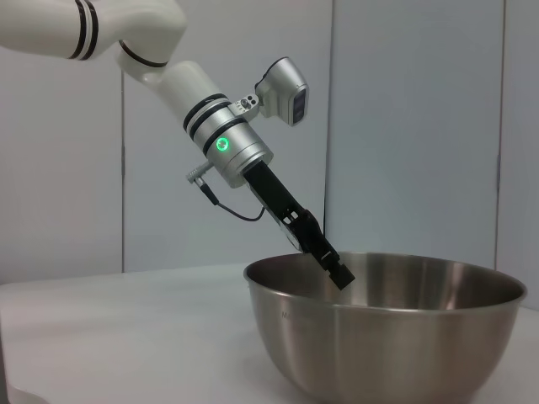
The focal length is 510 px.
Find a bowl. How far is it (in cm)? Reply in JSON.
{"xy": [386, 337], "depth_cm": 31.6}
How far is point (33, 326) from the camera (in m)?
0.55
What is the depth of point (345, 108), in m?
0.97
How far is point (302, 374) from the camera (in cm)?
35.8
